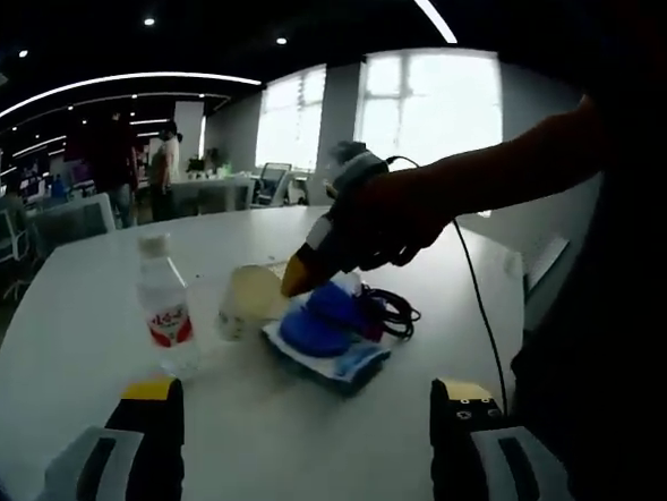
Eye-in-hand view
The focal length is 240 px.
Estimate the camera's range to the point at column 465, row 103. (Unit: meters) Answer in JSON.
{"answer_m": 1.877}
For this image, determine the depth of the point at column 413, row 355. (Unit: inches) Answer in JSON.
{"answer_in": 12.4}
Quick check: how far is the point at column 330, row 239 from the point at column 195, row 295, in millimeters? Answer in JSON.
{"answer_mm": 316}
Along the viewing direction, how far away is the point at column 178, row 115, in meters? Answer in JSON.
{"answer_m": 4.036}
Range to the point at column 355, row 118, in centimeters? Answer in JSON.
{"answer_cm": 285.2}
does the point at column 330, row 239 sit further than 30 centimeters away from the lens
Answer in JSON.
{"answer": false}
